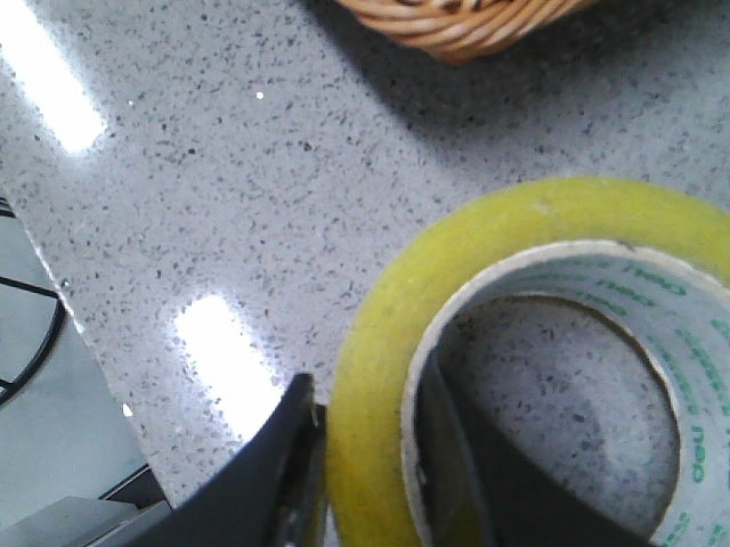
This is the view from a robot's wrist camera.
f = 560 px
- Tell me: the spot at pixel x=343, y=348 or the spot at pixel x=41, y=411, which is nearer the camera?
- the spot at pixel x=343, y=348
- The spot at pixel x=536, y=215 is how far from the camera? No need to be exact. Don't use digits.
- one hundred sixteen millimetres
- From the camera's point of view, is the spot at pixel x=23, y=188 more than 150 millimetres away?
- yes
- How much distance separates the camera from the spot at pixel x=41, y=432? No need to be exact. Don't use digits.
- one thousand fifty-two millimetres
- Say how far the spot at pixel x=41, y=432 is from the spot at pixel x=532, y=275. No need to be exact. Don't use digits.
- one thousand one hundred sixty-two millimetres
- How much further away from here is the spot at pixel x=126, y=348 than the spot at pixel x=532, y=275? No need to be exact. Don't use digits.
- fifty millimetres
